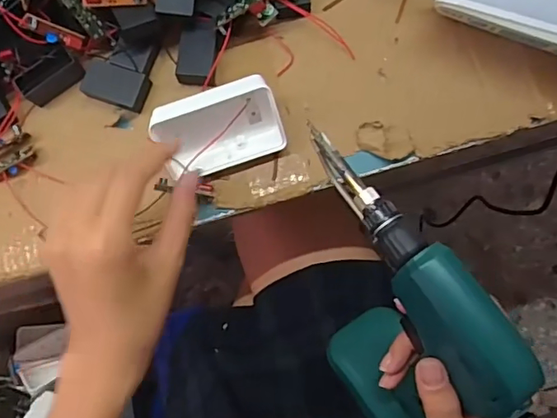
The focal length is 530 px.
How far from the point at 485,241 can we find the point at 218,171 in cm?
87.2

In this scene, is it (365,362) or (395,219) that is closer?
(395,219)

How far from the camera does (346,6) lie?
16.67 inches

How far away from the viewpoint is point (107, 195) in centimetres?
29.2

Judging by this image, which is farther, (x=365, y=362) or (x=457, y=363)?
(x=365, y=362)

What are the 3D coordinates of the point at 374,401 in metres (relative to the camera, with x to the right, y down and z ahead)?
(0.068, 0.138, 0.384)

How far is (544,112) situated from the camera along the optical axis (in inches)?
15.19

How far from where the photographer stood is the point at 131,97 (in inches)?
15.96

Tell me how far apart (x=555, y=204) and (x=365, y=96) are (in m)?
0.89

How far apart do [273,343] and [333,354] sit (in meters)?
0.12

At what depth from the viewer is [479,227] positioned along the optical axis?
1.13m

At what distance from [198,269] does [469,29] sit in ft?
2.70

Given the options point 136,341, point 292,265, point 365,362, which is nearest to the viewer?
point 136,341

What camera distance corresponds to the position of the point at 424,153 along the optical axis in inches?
15.54

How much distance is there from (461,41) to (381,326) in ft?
0.74

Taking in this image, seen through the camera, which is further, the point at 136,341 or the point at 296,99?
the point at 296,99

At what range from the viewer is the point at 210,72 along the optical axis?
0.40 meters

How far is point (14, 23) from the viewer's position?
384 millimetres

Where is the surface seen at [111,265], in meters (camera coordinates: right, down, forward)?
(-0.091, 0.031, 0.285)

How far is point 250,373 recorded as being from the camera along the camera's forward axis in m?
0.51

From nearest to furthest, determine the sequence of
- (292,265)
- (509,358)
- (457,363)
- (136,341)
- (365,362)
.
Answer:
1. (509,358)
2. (457,363)
3. (136,341)
4. (365,362)
5. (292,265)

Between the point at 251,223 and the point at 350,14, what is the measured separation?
0.797 feet

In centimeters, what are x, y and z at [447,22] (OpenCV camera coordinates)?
(13.0, -14.5, 41.1)
